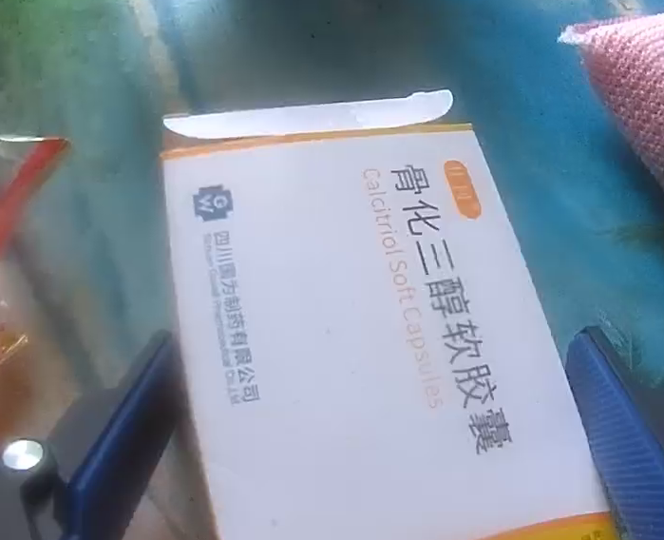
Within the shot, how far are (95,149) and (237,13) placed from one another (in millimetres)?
67

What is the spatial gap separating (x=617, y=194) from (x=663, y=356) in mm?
55

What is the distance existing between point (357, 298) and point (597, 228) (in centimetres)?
9.5

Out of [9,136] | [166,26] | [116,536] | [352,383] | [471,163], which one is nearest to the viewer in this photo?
[116,536]

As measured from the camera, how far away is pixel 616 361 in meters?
0.10

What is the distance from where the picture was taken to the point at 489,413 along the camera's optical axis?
0.332 ft

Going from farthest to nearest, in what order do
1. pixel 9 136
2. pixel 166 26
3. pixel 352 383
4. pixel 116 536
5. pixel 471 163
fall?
pixel 166 26, pixel 9 136, pixel 471 163, pixel 352 383, pixel 116 536

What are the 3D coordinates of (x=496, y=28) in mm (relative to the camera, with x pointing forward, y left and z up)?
(193, -59, 86)

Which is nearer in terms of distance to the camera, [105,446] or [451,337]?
[105,446]

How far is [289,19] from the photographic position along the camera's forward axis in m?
0.18

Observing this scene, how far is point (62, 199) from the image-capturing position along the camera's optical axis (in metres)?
0.14

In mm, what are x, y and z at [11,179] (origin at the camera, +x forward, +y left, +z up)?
(119, 74, 18)

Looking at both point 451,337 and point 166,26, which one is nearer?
point 451,337

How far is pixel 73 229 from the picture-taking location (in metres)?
0.14

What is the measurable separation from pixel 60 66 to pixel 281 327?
0.12 meters

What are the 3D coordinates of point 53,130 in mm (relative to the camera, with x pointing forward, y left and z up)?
(148, 79, 36)

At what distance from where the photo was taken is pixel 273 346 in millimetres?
102

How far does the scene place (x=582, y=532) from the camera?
89mm

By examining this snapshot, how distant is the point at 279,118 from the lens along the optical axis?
12.3 cm

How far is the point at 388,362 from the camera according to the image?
0.339 ft

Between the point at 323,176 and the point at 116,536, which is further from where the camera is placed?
the point at 323,176

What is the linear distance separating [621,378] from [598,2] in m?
0.19

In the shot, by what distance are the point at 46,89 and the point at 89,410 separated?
10.8 centimetres
